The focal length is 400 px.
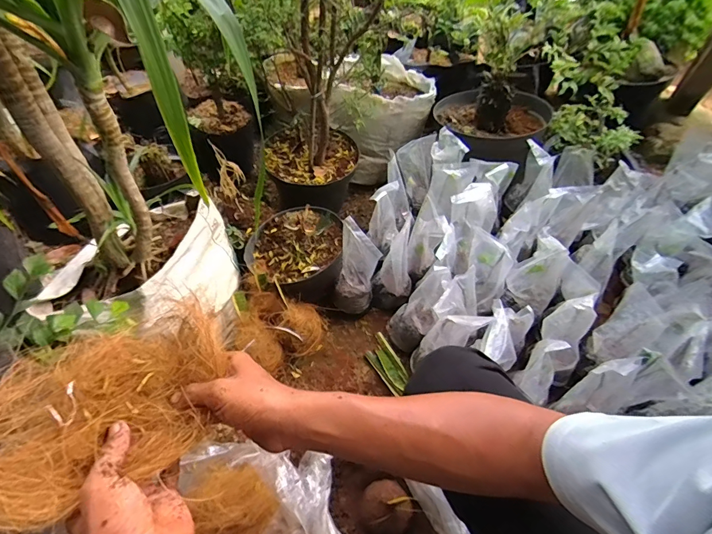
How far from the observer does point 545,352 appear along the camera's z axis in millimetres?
654

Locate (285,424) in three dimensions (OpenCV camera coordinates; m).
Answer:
(-0.061, 0.136, 0.345)

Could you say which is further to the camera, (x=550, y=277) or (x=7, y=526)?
(x=550, y=277)

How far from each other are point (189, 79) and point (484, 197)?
1.220 metres

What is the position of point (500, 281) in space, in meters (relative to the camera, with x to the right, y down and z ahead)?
(0.318, 0.031, 0.873)

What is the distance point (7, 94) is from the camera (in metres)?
0.538

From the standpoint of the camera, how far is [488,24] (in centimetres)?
125.6

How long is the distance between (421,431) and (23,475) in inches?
11.90

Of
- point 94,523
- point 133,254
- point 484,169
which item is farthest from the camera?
point 484,169

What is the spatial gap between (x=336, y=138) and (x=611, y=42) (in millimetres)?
772

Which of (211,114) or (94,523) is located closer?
(94,523)

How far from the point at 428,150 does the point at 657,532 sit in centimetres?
95.1

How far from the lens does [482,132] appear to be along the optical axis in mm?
1155

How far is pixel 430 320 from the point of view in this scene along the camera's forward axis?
0.848 meters

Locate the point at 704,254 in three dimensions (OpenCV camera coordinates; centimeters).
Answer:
(79.0, -2.9, 90.3)

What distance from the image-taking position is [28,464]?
0.292 metres

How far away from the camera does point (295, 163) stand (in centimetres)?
111.0

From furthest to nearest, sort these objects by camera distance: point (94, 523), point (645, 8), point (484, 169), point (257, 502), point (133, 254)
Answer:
point (645, 8)
point (484, 169)
point (133, 254)
point (257, 502)
point (94, 523)

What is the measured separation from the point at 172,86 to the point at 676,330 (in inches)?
37.19

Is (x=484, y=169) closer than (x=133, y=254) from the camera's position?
No

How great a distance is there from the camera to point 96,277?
0.776 m

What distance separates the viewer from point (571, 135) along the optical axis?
1.074 metres

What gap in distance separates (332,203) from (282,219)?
0.994ft
